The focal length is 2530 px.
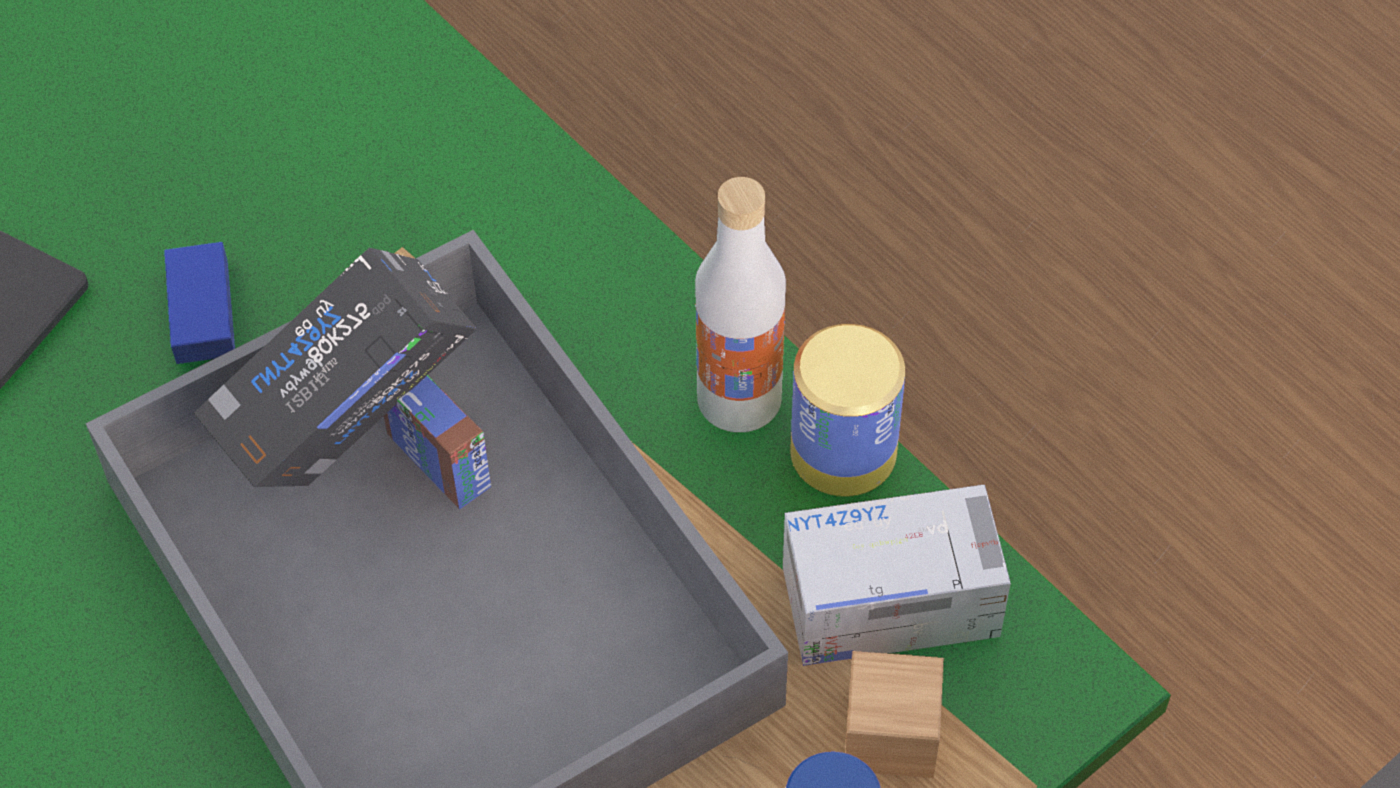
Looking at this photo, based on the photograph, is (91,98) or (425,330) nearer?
(425,330)

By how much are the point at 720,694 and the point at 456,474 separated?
0.252 meters

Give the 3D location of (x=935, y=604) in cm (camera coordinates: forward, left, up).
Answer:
(163.9, -15.2, -13.6)

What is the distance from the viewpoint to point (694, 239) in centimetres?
292.2

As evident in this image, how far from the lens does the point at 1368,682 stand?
260.0 centimetres

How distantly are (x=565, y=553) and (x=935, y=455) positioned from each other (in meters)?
1.087

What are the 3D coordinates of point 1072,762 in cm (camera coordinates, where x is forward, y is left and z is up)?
(164.2, -24.1, -23.9)

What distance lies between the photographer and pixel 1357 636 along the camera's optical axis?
263.0 centimetres

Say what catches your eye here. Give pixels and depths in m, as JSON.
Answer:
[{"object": "cube", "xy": [895, 712], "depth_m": 1.597}, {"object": "bottle", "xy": [740, 316], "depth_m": 1.669}]

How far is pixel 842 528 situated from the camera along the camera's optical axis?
1.654 m

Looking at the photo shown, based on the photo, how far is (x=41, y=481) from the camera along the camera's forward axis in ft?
5.795

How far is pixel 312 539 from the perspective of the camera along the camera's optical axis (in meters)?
1.735

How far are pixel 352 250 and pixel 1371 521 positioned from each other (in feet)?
4.274

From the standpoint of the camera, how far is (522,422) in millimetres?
1786

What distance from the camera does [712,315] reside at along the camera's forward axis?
1678 millimetres

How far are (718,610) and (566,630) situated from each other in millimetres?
106

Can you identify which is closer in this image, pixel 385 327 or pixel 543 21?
pixel 385 327

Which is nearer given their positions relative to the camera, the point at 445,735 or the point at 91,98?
the point at 445,735
